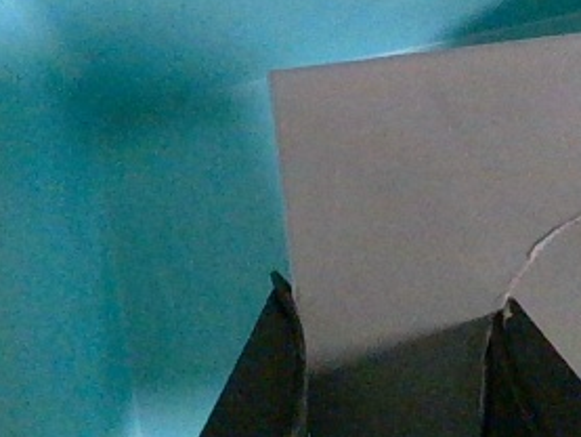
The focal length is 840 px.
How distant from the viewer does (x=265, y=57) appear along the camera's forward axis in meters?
0.264

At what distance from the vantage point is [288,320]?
92 millimetres

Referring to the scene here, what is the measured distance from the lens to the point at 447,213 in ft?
0.313

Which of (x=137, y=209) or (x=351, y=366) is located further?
(x=137, y=209)

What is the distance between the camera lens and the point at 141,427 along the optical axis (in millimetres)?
251

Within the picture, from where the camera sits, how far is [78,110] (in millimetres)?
259

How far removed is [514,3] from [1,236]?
17.6cm

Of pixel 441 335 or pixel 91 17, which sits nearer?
pixel 441 335

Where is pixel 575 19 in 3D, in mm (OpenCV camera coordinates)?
(98, -68, 280)

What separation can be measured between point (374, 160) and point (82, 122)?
181 millimetres

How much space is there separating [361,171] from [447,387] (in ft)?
0.085

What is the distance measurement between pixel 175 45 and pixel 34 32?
0.145ft

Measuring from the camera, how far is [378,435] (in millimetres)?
95

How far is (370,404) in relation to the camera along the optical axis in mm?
95

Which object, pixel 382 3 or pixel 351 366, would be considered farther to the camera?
pixel 382 3

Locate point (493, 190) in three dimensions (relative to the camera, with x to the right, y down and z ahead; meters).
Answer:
(0.023, -0.003, 0.095)

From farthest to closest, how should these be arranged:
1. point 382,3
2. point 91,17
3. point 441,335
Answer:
point 382,3 → point 91,17 → point 441,335

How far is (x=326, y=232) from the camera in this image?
3.83 inches

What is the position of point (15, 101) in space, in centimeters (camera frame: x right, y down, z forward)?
(-6.6, -2.8, 20.0)

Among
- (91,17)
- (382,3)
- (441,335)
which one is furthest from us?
(382,3)

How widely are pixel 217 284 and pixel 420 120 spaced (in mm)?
170

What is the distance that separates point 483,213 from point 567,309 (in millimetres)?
21

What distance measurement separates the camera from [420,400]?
9.5cm
